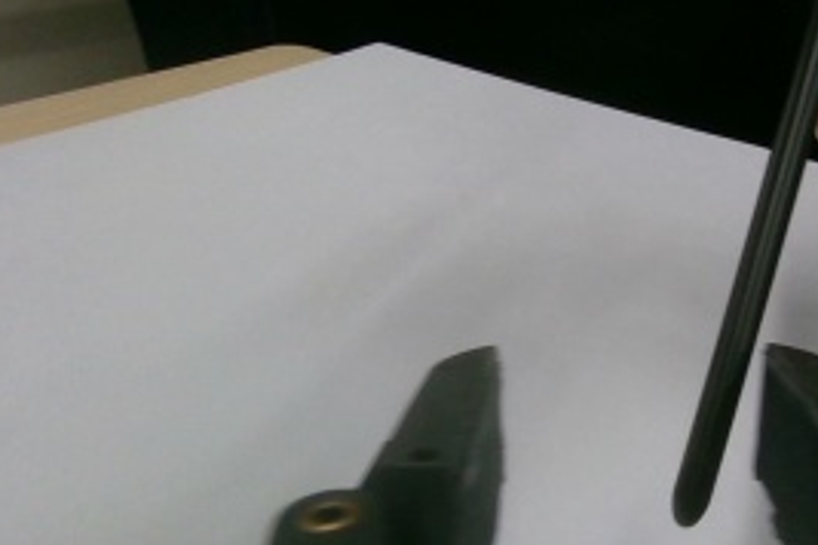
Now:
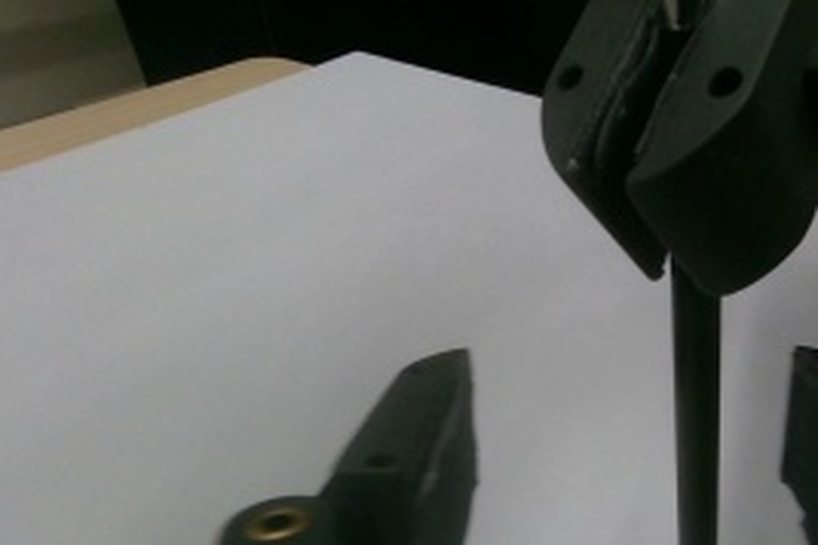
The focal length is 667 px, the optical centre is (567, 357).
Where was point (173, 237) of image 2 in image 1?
[223, 194]
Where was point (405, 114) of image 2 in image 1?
[426, 107]
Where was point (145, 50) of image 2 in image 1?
[150, 38]
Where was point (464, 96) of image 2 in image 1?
[478, 95]
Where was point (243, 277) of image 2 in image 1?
[289, 230]
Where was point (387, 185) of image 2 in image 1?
[412, 164]
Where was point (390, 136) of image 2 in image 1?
[413, 124]
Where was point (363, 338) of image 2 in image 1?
[398, 285]
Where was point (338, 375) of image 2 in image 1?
[379, 312]
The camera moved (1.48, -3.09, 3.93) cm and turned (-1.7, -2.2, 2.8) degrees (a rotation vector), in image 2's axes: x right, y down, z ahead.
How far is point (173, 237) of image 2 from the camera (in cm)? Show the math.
Match in image 1: (223, 194)
Lens distortion: small
Corrected for the turn = (223, 194) rotated by (1.7, 2.2, -2.8) degrees = (245, 192)
Parallax in x = 245 − 173 = 72 px
Pixels from centre = 245 − 567 = -322 px
Depth = (focal length × move right − pixels from centre × move ahead) ÷ parallax = (667 × 1.48 − (-322) × 3.93) ÷ 72 = (987.16 − (-1265.46)) ÷ 72 = 2252.62 ÷ 72 = 31.3 cm
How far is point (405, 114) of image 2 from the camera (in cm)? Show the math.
Match in image 1: (426, 107)
Lens distortion: small
Corrected for the turn = (426, 107) rotated by (1.7, 2.2, -2.8) degrees = (439, 93)
Parallax in x = 439 − 405 = 34 px
Pixels from centre = 439 − 567 = -128 px
Depth = (focal length × move right − pixels from centre × move ahead) ÷ parallax = (667 × 1.48 − (-128) × 3.93) ÷ 34 = (987.16 − (-503.04)) ÷ 34 = 1490.2 ÷ 34 = 43.8 cm
